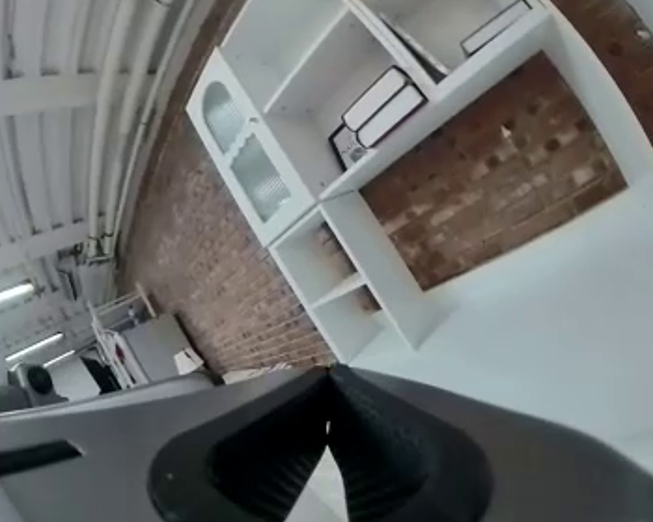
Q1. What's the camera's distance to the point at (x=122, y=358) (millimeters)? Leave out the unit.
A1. 2340

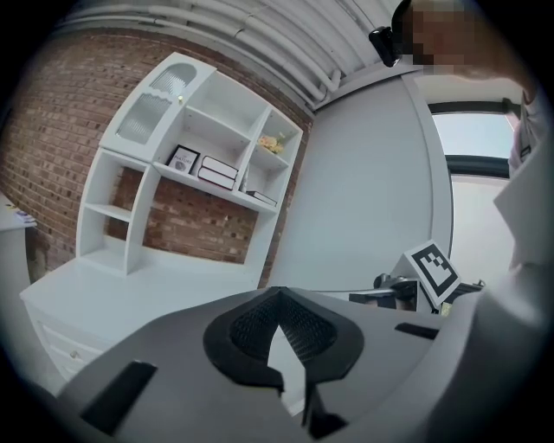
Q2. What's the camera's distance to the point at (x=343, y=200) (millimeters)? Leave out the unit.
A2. 850

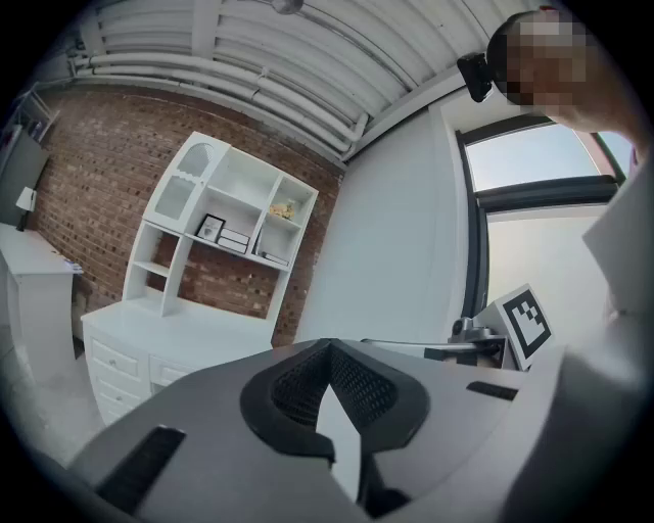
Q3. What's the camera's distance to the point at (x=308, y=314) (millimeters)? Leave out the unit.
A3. 1308

